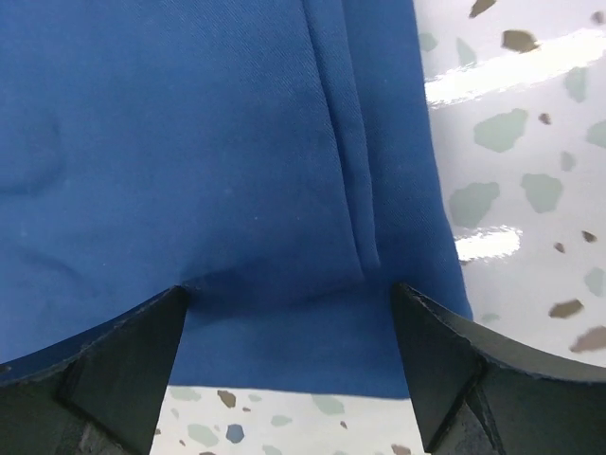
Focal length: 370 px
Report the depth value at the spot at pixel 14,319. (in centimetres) 17.5
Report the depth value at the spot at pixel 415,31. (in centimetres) 12.9
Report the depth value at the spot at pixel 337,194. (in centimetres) 12.0
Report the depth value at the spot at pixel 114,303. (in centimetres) 16.0
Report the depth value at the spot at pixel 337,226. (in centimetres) 12.4
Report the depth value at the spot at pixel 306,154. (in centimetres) 11.8
